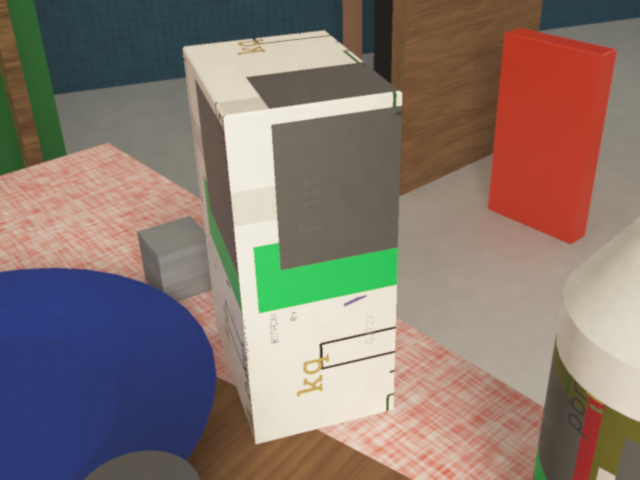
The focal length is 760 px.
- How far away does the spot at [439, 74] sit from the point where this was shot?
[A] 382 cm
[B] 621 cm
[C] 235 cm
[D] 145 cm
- [C] 235 cm
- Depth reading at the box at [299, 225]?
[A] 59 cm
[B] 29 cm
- [B] 29 cm
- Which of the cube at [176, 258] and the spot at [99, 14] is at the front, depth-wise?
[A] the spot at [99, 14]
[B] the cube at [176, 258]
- [B] the cube at [176, 258]
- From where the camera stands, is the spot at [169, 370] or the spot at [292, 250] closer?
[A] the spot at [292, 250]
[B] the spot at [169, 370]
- [A] the spot at [292, 250]
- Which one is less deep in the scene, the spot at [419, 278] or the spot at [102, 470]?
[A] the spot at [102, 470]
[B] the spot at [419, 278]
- [A] the spot at [102, 470]
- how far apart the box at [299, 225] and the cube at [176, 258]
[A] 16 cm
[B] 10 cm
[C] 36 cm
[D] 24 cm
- [A] 16 cm
